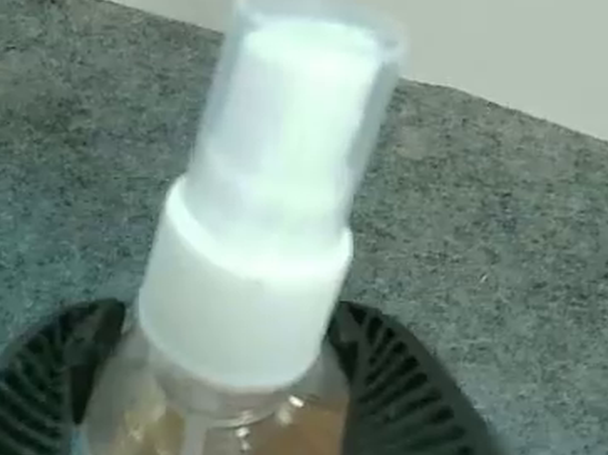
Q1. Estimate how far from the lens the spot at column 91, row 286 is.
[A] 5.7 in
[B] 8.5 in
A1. B

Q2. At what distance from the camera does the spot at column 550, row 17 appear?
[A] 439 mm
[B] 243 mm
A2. B

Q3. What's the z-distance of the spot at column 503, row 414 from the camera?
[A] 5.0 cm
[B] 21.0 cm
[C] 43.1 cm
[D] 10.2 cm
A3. B

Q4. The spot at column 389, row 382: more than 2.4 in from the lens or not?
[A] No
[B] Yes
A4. B

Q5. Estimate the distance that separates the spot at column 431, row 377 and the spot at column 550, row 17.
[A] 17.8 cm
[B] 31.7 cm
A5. A

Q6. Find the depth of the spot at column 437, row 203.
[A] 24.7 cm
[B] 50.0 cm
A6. A

